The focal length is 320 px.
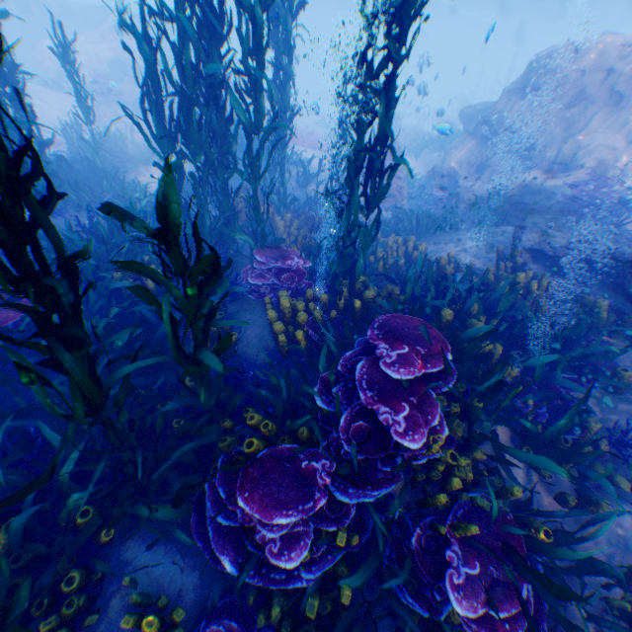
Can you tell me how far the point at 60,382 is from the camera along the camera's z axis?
398 centimetres

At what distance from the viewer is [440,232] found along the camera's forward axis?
10117 mm

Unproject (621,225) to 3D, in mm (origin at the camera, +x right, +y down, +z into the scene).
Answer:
(8085, -2390, 8359)

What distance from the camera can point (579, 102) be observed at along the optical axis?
34.7ft

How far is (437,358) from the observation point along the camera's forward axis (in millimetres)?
3545

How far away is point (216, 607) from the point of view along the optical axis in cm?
307

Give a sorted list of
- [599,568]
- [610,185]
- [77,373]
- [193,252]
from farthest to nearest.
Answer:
1. [610,185]
2. [193,252]
3. [599,568]
4. [77,373]

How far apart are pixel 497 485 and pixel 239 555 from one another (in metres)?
2.73

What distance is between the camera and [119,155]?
10766 millimetres

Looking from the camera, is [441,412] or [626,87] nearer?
[441,412]

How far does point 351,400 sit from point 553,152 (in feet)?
41.3

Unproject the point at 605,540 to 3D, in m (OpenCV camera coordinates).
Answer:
(3.26, 2.53, 3.56)

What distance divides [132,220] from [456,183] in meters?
14.5

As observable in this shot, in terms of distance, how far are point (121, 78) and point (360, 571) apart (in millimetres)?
28262

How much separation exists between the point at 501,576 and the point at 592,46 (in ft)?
49.6

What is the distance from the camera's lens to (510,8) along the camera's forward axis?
39688mm

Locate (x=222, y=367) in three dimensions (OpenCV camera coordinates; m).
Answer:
(-0.75, 0.42, 2.54)

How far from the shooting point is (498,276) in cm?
650

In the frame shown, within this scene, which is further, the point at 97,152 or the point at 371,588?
the point at 97,152

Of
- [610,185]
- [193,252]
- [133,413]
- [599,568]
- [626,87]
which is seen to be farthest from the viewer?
[626,87]

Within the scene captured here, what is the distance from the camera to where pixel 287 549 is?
2.83 metres

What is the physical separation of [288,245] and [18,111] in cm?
605

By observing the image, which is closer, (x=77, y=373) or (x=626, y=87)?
(x=77, y=373)
